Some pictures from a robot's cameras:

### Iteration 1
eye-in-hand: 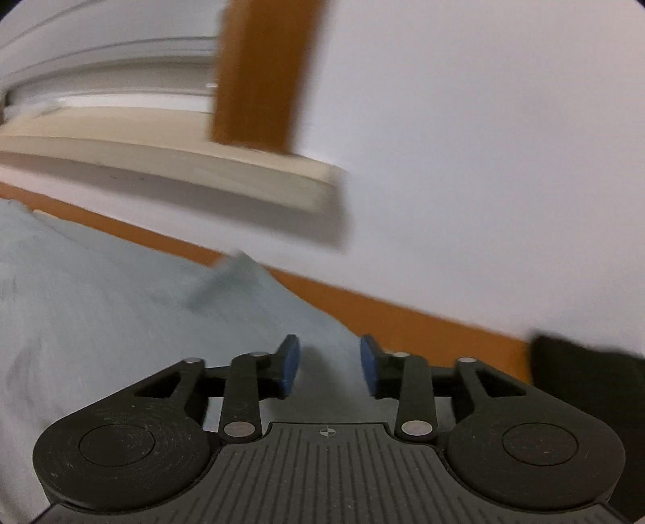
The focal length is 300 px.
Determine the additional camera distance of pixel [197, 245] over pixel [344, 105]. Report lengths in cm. 9.3 centimetres
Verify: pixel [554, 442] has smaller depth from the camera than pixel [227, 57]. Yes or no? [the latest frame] yes

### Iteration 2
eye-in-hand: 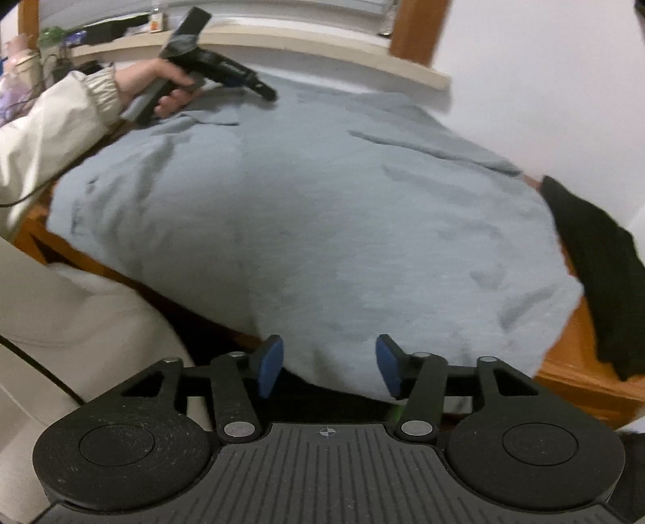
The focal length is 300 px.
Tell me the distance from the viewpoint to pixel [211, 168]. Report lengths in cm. 28.9 centimetres

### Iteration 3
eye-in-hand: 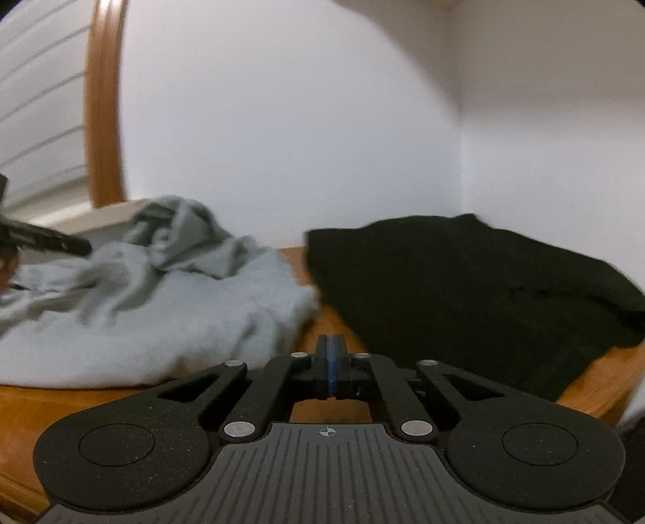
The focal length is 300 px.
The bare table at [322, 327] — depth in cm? 24.0 centimetres
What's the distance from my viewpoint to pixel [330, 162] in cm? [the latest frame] 47.5 centimetres

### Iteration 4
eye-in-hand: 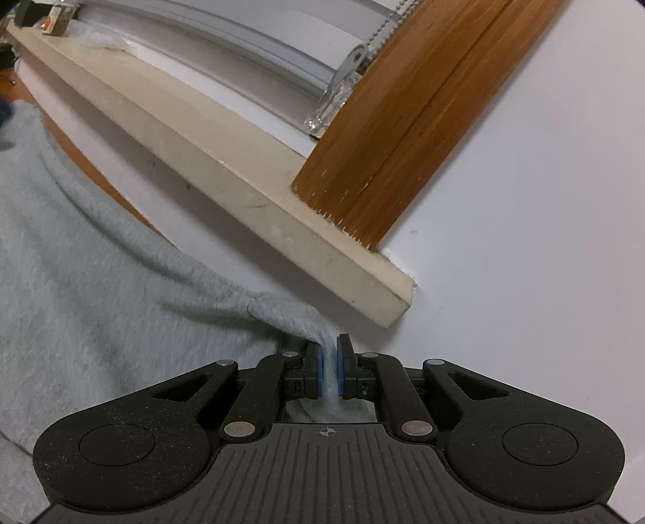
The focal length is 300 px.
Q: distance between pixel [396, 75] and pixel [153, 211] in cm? 17.2 centimetres
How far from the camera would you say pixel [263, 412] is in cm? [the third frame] 6.4 centimetres

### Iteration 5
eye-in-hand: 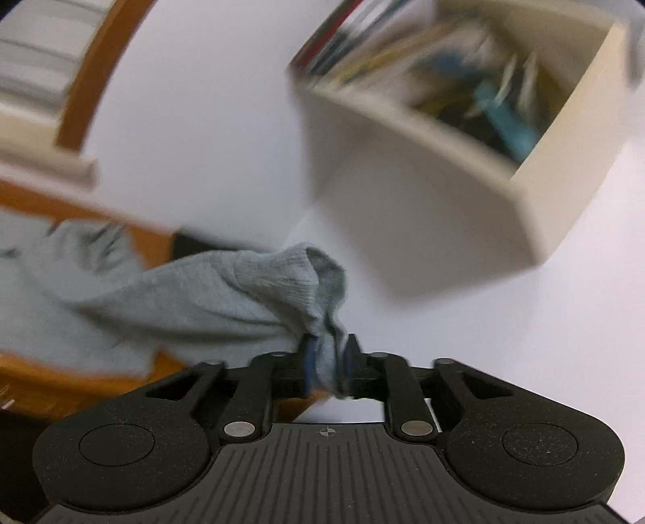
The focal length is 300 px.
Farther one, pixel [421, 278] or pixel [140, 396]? pixel [421, 278]
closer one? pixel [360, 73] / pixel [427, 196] pixel [360, 73]
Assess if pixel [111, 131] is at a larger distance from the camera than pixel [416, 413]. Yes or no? yes
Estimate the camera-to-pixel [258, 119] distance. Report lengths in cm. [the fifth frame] 55.7 centimetres
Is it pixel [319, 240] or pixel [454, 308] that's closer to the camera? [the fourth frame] pixel [319, 240]
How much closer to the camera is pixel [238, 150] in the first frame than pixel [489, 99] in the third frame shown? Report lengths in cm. 19.3 centimetres
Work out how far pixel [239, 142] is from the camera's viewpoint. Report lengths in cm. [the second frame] 32.6 centimetres
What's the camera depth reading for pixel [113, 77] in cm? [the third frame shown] 32.9 centimetres
